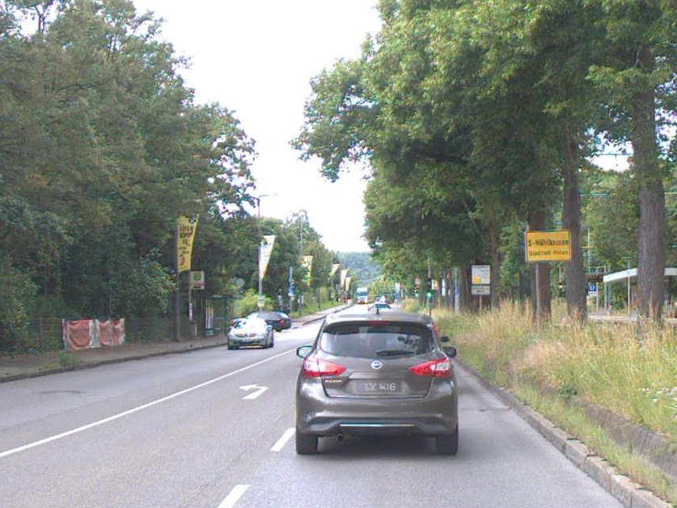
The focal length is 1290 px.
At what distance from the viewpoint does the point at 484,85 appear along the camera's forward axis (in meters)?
23.2

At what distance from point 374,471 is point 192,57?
46.4 m

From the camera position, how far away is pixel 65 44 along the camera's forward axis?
4565 cm

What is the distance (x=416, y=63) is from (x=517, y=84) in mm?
1999

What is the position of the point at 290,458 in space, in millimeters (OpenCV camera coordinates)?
(-488, 2024, 13362)

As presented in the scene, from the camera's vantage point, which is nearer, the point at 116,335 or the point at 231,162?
the point at 116,335

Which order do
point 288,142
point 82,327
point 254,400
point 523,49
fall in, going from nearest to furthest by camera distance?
point 523,49, point 254,400, point 288,142, point 82,327

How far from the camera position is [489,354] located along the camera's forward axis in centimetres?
3136

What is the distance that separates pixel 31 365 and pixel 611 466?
26002 millimetres

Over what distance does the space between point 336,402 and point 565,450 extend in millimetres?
2885

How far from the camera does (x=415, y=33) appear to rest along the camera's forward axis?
975 inches

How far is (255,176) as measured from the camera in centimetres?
7610

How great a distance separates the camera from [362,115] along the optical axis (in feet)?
127

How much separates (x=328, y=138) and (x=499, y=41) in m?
17.5

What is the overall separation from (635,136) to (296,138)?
17199 mm

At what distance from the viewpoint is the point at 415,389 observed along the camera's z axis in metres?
13.1

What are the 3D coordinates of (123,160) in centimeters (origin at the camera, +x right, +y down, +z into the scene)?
(-772, -319, 4721)

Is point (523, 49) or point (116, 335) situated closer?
point (523, 49)

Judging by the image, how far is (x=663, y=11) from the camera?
19.1 m

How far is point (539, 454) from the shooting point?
1386 cm

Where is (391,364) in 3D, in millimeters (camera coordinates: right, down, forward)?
(544, 1078, 13195)

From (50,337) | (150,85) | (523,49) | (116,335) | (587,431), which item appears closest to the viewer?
(587,431)
